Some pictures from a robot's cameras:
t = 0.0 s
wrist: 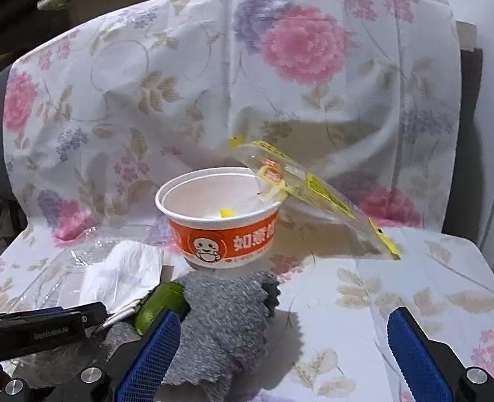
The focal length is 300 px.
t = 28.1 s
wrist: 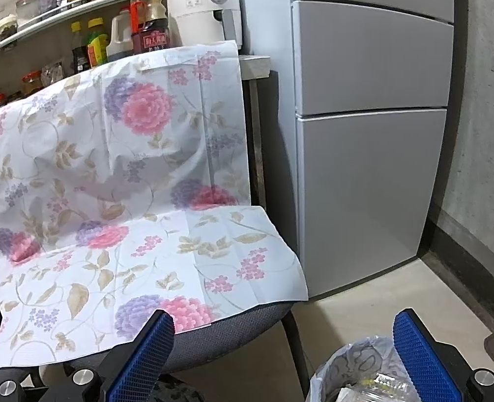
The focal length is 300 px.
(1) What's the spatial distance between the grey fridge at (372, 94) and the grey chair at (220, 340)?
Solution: 62 cm
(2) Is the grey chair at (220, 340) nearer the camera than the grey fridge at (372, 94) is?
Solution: yes
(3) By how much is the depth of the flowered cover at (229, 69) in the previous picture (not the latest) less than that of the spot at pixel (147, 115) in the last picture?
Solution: 24 cm
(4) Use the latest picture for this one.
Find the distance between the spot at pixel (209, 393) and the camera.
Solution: 70 cm
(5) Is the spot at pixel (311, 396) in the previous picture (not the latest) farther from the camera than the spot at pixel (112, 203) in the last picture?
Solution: no
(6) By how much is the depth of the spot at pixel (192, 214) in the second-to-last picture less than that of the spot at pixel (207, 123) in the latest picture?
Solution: 24 cm
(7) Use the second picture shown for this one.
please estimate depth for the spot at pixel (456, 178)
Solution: 86 cm
